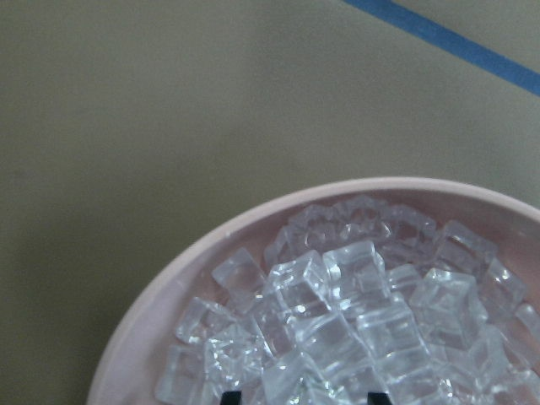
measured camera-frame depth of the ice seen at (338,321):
16.3 cm.
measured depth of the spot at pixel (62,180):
21.1 cm.
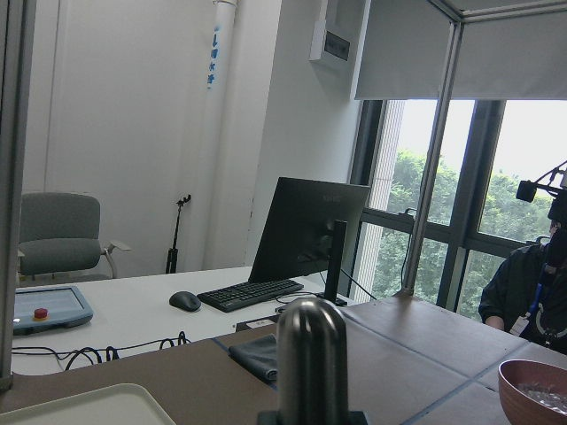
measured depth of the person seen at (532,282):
183.3 cm.
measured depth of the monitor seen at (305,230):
126.3 cm.
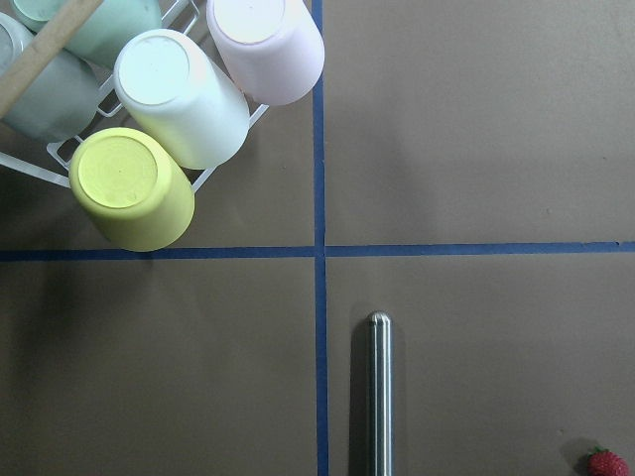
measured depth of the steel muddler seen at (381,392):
38.8 cm.
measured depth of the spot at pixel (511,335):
40.4 cm.
